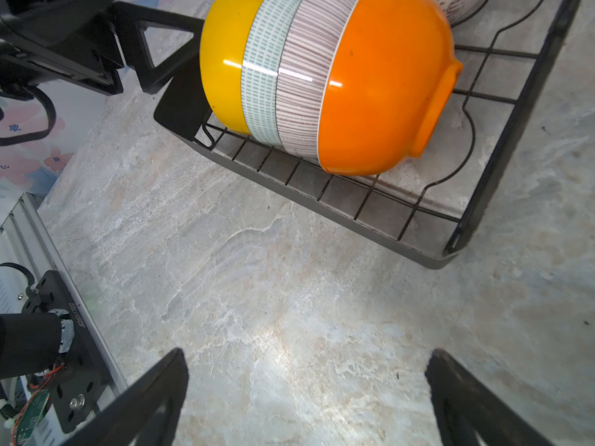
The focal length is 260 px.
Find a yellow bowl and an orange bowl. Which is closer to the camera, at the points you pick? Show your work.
Yellow bowl: pixel (233, 10), depth ≈ 16.4 cm
Orange bowl: pixel (395, 69), depth ≈ 13.7 cm
Compare the depths: 13.7 < 16.4
Closer: orange bowl
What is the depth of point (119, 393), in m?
0.27
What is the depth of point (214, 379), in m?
0.24
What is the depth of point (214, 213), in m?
0.29
